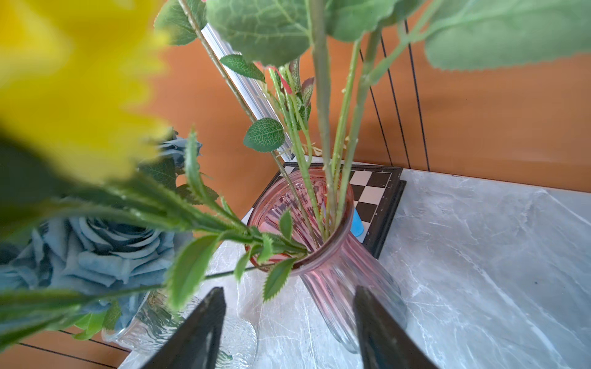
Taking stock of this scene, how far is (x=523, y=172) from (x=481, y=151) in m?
0.057

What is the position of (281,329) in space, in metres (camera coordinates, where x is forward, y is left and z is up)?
(0.330, 0.011, -0.222)

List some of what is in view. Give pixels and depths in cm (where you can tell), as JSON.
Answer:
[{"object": "clear glass vase", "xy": [179, 323]}, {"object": "chessboard", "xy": [377, 195], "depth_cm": 36.1}, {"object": "pink ribbed vase", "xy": [323, 223]}]

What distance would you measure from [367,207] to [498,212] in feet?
0.559

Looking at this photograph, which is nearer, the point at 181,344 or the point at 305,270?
the point at 181,344

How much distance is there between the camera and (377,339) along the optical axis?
7.2 cm

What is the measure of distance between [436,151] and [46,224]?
478mm

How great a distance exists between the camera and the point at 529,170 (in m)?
0.297

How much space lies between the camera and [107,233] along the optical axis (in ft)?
0.414

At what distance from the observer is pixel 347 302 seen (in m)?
0.196

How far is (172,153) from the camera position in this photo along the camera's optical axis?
0.157 m

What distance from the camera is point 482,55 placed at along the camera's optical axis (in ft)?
0.203

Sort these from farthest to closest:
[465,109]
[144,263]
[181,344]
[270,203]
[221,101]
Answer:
[221,101]
[465,109]
[270,203]
[144,263]
[181,344]

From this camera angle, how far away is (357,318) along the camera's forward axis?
0.299 feet

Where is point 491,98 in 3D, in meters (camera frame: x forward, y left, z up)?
(0.269, -0.264, 0.099)

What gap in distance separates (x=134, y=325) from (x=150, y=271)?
0.150 meters

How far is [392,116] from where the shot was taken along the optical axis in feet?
1.247

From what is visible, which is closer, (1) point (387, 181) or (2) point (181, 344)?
(2) point (181, 344)
